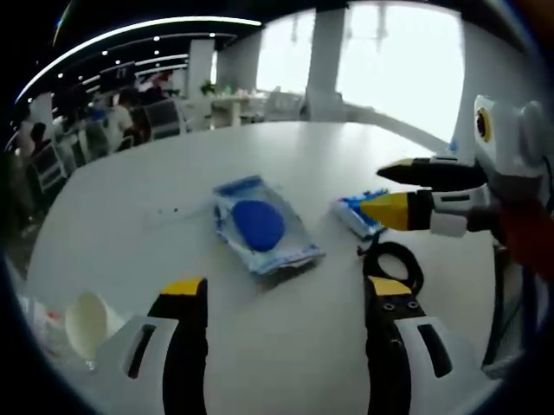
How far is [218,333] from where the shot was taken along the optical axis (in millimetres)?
151

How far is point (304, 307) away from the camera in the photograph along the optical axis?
0.191 metres

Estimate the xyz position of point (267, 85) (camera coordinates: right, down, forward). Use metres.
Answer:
(-0.361, -2.566, 3.403)

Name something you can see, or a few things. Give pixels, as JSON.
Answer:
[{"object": "red sleeve", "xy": [528, 238]}]

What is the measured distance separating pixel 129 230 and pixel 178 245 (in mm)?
121

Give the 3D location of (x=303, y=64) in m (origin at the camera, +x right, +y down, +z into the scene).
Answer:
(0.331, -2.426, 2.537)

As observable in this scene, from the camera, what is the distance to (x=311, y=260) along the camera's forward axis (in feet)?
0.820

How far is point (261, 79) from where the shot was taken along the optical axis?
3.481 m

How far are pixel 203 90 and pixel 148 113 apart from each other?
62.80 inches

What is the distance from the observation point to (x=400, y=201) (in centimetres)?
12.6

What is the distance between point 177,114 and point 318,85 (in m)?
2.125

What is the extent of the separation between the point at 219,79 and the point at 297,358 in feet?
22.719

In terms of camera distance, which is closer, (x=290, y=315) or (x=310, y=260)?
(x=290, y=315)

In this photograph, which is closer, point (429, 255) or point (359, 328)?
point (359, 328)

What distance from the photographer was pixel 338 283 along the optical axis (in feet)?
0.728

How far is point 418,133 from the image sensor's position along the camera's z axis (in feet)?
4.975

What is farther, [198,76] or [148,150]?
[198,76]

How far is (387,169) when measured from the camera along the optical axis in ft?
0.602
